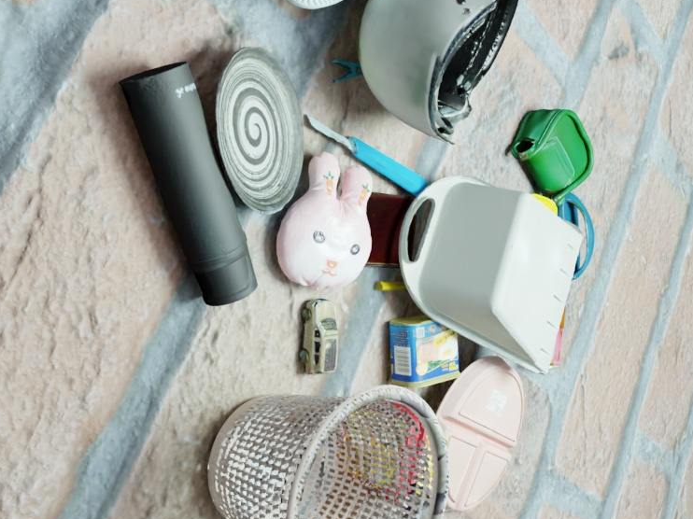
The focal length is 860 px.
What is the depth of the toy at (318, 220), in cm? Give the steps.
Edge pixels: (324, 151), (324, 289)
True size across the line of sight ≈ 16.1 cm
Size in pixels = 289 - 151 = 138 px
Depth = focal length · true size / size in pixels = 860 · 16.1 / 138 = 100.3 cm
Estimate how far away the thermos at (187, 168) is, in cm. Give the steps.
Edge pixels: (150, 69), (235, 302)
True size across the line of sight ≈ 25.3 cm
Size in pixels = √((235 - 150)² + (302 - 69)²) = 248 px
Depth = focal length · true size / size in pixels = 860 · 25.3 / 248 = 87.7 cm
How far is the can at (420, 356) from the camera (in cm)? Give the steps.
Edge pixels: (424, 315), (424, 387)
True size across the line of sight ≈ 9.4 cm
Size in pixels = 387 - 315 = 72 px
Depth = focal length · true size / size in pixels = 860 · 9.4 / 72 = 112.3 cm
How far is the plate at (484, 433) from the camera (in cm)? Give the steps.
Edge pixels: (478, 359), (478, 505)
True size across the line of sight ≈ 20.7 cm
Size in pixels = 505 - 359 = 146 px
Depth = focal length · true size / size in pixels = 860 · 20.7 / 146 = 121.9 cm
